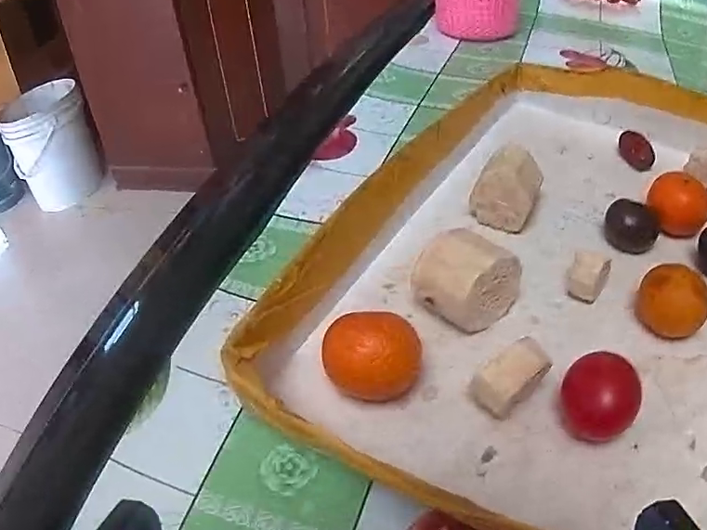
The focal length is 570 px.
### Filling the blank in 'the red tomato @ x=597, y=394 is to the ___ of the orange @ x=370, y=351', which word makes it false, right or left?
left

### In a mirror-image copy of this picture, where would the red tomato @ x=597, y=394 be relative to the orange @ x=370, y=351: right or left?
left

